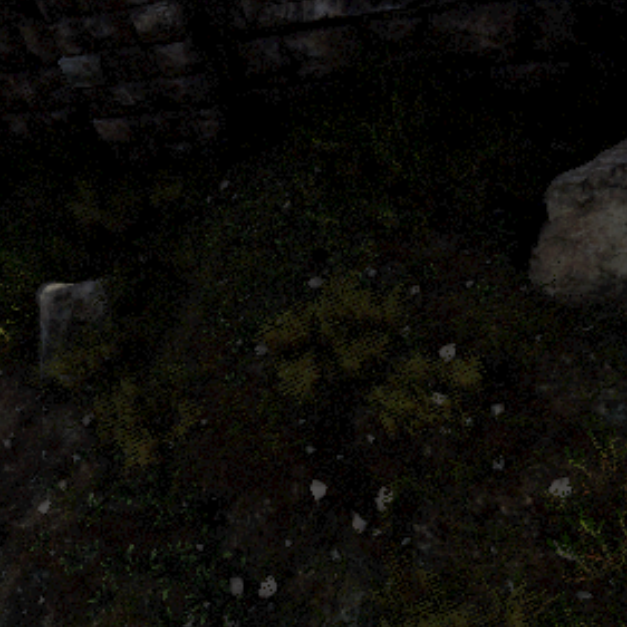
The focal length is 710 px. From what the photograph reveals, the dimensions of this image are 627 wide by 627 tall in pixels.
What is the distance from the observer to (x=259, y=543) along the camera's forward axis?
14.4 ft

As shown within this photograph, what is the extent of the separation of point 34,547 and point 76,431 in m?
0.93

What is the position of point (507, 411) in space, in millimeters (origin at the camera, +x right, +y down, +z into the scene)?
(1040, 550, 4268)

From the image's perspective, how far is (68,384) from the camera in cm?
539

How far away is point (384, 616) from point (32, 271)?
484 cm

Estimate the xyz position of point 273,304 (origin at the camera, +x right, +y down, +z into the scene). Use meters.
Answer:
(-0.33, -0.06, 5.19)

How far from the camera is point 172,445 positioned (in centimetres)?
498

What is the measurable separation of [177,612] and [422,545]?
160 cm

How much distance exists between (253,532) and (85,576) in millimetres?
1253

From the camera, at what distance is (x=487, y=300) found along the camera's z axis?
4764 mm

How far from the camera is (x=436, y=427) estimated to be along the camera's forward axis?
14.1ft

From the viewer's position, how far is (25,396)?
5813mm

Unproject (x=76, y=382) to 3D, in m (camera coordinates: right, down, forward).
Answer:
(-1.98, 0.58, 5.66)

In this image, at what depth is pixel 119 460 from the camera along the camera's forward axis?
5174 millimetres

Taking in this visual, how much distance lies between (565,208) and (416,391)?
1.42 m

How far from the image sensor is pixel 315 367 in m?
4.62

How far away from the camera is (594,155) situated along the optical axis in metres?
5.17
